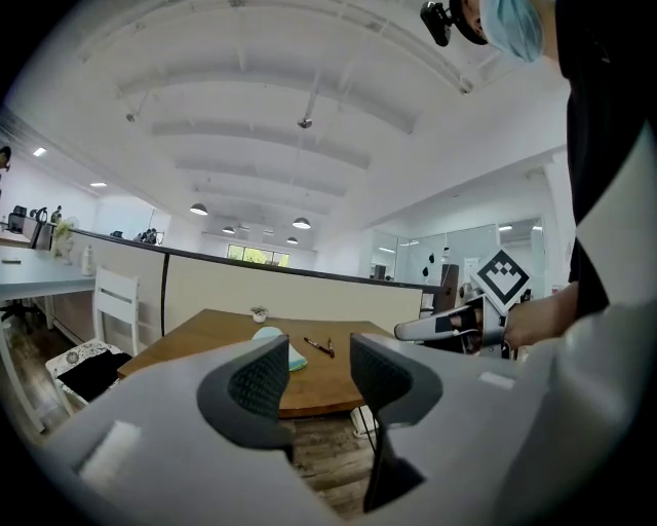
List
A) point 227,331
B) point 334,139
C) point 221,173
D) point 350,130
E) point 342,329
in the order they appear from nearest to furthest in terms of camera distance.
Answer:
point 227,331, point 342,329, point 350,130, point 334,139, point 221,173

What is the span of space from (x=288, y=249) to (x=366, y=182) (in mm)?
3447

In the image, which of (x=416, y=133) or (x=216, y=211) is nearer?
(x=416, y=133)

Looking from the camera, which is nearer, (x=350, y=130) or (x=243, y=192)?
(x=350, y=130)

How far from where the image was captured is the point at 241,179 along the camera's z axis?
12.837 ft

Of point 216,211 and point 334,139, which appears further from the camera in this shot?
point 216,211

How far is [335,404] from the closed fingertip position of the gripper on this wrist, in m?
0.313

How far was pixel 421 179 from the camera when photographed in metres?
1.898

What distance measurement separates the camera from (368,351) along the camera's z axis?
9.0cm

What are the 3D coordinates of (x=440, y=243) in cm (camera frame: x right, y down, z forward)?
(296.0, -41.2, 338.8)

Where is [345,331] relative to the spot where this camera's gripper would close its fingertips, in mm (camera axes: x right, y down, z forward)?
(99, 315, 642)

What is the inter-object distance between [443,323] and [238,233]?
19.763 feet

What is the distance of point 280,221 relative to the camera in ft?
18.215

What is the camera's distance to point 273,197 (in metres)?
4.843

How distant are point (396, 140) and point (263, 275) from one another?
3.389 meters

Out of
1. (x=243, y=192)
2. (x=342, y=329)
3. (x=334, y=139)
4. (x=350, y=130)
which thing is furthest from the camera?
(x=243, y=192)

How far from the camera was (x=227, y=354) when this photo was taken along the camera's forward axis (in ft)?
0.231

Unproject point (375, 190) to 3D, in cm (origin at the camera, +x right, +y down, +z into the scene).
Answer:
(110.9, -153.0, 313.7)

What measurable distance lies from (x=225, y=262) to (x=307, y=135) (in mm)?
3294

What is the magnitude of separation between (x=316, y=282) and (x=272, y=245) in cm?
491.6

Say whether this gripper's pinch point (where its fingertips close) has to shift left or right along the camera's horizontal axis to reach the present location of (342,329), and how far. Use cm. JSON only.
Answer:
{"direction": "right", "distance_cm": 8.5}

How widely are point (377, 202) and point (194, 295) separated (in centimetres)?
329.4

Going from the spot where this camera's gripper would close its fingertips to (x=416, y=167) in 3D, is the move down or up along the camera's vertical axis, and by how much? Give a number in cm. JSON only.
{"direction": "up", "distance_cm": 148.3}

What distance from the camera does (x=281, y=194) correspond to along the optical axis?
4700 mm

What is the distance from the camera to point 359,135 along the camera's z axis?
8.451 feet

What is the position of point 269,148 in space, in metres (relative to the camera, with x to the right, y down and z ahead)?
(-1.274, -2.585, 3.007)

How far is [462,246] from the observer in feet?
9.220
